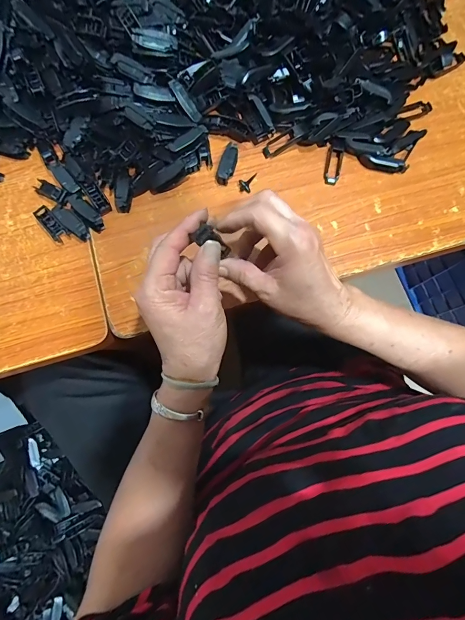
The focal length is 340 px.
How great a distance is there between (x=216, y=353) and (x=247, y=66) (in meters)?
0.358

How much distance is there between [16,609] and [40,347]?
0.580 metres

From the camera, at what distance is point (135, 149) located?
0.377 meters

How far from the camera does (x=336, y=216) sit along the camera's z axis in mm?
398

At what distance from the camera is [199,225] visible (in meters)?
0.278

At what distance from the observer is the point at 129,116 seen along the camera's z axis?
0.374m

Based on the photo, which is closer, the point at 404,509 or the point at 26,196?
the point at 404,509

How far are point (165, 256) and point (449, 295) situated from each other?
0.820 metres

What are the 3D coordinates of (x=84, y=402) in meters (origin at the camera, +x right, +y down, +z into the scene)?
(-0.208, 0.130, 0.473)

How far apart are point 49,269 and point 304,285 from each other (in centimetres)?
28.9

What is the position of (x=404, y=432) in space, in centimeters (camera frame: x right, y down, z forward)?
(12.0, 8.5, 23.4)

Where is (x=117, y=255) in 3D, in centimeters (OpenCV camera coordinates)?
(-13.2, -6.2, 38.7)

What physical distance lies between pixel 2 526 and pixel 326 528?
2.166ft

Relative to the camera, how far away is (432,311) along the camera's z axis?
36.17 inches

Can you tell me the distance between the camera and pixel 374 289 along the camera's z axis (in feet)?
3.489

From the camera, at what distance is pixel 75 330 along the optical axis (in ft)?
1.211

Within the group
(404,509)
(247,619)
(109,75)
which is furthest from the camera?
(109,75)

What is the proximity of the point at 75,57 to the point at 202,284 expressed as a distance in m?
0.316

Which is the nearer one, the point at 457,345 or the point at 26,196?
the point at 457,345

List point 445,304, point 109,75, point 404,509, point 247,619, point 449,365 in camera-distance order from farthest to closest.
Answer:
1. point 445,304
2. point 109,75
3. point 449,365
4. point 404,509
5. point 247,619

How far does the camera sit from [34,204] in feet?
1.311

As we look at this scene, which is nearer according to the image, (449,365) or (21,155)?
(449,365)

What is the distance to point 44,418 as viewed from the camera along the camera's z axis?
48.6cm
